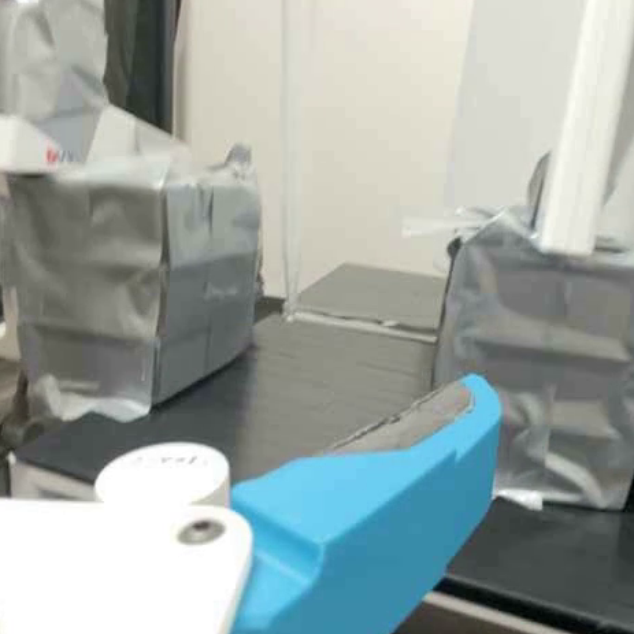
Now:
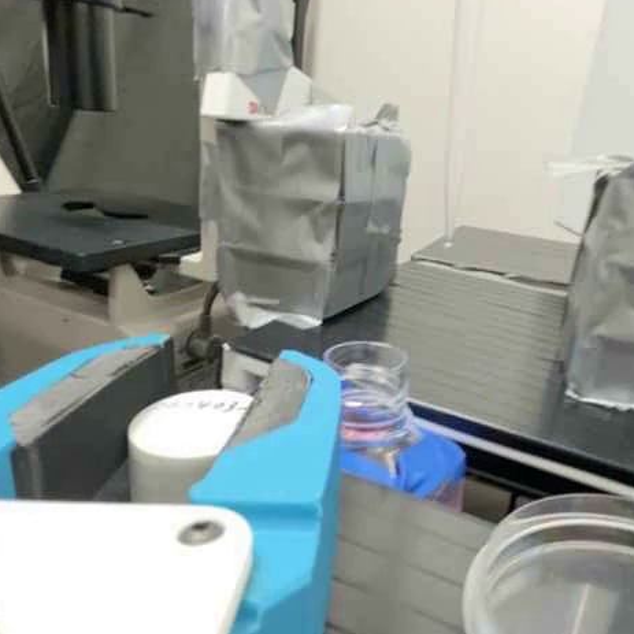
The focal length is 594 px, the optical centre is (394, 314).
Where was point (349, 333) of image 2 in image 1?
[185, 422]
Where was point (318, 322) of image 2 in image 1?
[146, 410]
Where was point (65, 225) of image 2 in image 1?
out of view
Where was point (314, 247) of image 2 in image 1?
[136, 320]
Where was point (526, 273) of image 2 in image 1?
[405, 319]
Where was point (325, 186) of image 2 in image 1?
[144, 250]
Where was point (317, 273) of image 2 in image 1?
[141, 351]
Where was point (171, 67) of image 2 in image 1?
hidden
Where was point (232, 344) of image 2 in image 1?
[18, 455]
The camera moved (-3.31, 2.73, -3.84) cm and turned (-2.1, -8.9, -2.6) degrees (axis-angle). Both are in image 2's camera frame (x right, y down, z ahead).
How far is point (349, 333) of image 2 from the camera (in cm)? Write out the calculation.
Same point in image 1: (185, 422)
Lens distortion: small
Without the rotation = (185, 422) rotated by (2.1, 8.9, 2.6) degrees = (281, 389)
Disparity in x = 281 − 349 = -68 px
Pixels from centre = 281 − 394 = -113 px
Depth = (focal length × move right − pixels from centre × move ahead) ÷ disparity = (594 × (-3.31) − (-113) × (-3.84)) ÷ (-68) = (-1966.14 − 433.92) ÷ (-68) = -2400.06 ÷ (-68) = 35.3 cm
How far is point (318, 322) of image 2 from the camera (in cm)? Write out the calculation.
Same point in image 1: (146, 410)
Lens distortion: small
Without the rotation = (146, 410) rotated by (2.1, 8.9, 2.6) degrees = (246, 375)
Disparity in x = 246 − 318 = -72 px
Pixels from centre = 246 − 394 = -148 px
Depth = (focal length × move right − pixels from centre × move ahead) ÷ disparity = (594 × (-3.31) − (-148) × (-3.84)) ÷ (-72) = (-1966.14 − 568.32) ÷ (-72) = -2534.46 ÷ (-72) = 35.2 cm
